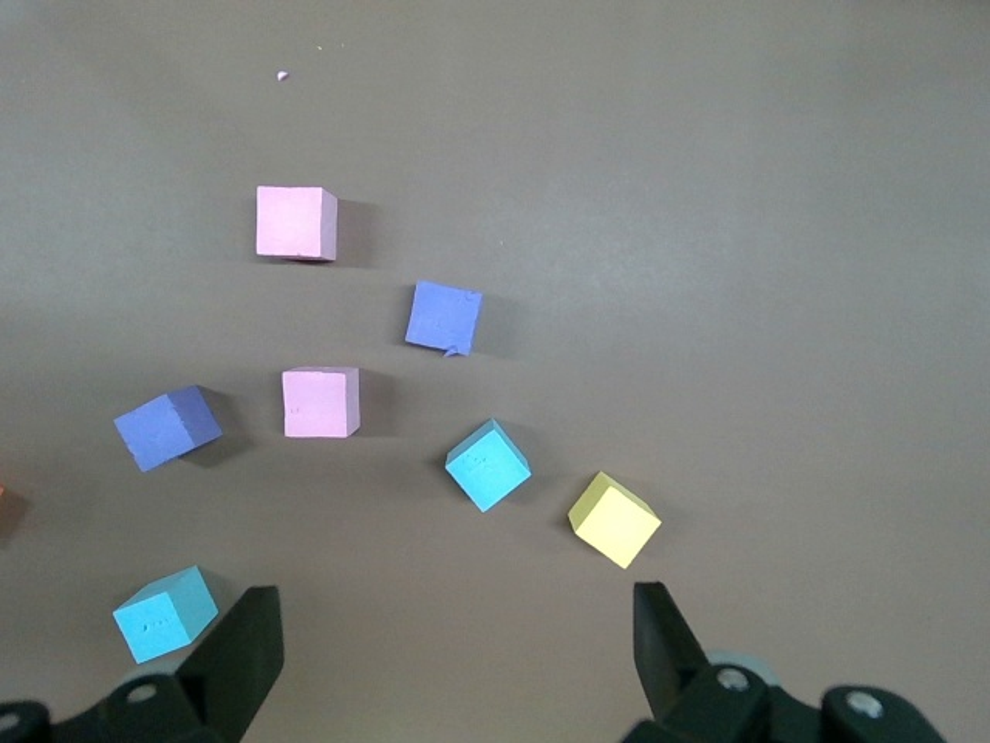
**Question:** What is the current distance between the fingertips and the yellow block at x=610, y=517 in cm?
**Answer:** The straight-line distance between the gripper tips and the yellow block at x=610, y=517 is 43.9cm.

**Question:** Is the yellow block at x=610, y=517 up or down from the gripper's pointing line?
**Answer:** To aim directly at the yellow block at x=610, y=517, the end effector must shift, in its own frame, down.

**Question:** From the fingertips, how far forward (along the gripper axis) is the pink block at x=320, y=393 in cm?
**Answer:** Only counting the approach direction, the pink block at x=320, y=393 is forward of the fingertip plane by 40.4cm.

